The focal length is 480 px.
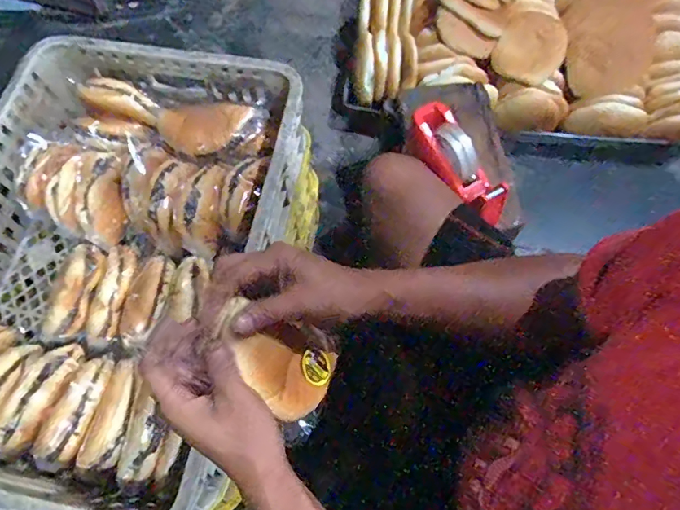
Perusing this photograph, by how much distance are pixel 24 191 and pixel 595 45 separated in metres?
1.221

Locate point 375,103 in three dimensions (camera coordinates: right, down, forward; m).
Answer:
(0.076, -0.333, 1.053)

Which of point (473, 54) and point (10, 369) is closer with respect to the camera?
point (10, 369)

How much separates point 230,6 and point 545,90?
0.829 m

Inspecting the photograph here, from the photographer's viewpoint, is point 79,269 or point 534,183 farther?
point 534,183

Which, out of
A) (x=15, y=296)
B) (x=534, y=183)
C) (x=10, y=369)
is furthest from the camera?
(x=534, y=183)

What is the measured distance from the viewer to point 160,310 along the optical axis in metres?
0.635

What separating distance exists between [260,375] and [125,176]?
1.517 feet

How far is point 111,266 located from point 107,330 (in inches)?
3.44

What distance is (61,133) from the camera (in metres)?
0.758

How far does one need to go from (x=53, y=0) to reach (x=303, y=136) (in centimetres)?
84.6

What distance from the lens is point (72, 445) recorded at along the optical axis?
1.857 feet

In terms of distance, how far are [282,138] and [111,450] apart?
44.4cm

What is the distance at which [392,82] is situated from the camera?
1.011 meters

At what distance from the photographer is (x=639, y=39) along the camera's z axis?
45.91 inches

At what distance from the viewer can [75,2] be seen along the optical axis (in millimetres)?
1166

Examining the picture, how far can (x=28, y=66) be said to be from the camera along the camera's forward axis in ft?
2.296

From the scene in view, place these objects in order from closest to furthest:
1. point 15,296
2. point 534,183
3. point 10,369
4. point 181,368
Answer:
1. point 181,368
2. point 10,369
3. point 15,296
4. point 534,183

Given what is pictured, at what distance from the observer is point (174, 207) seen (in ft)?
2.201

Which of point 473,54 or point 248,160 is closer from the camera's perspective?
point 248,160

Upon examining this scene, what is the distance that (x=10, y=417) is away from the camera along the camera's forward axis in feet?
1.896

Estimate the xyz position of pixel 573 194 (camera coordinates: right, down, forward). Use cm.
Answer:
(56.2, -14.6, 117.0)

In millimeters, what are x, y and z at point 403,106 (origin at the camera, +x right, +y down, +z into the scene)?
(132, -309, 1002)
